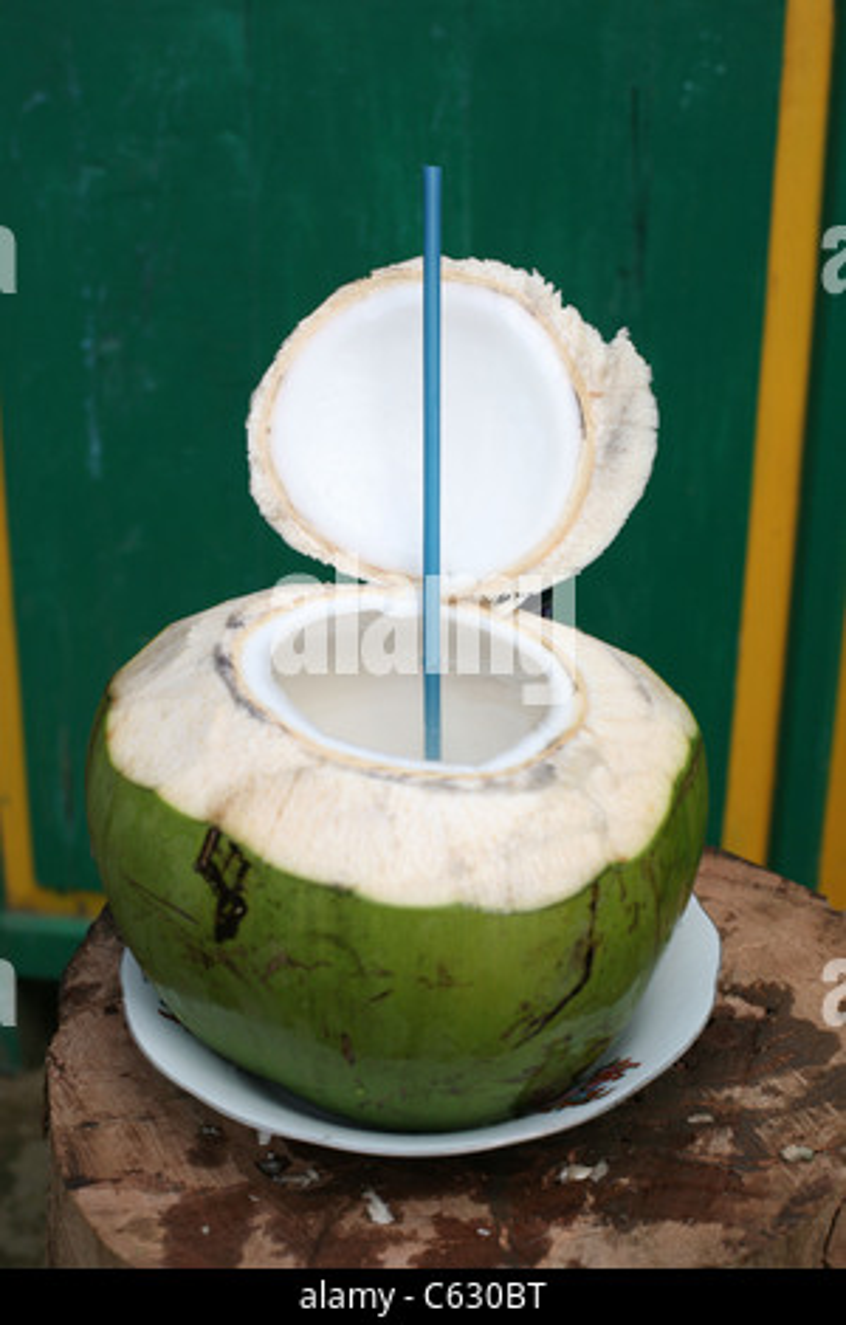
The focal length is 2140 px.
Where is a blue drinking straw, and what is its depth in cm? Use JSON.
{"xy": [430, 455], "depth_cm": 67.5}
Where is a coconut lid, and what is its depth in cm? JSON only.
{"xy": [494, 432], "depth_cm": 73.2}
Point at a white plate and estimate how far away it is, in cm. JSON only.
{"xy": [314, 1126], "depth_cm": 62.2}
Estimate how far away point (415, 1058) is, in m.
0.602
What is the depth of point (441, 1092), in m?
0.613
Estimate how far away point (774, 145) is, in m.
0.918
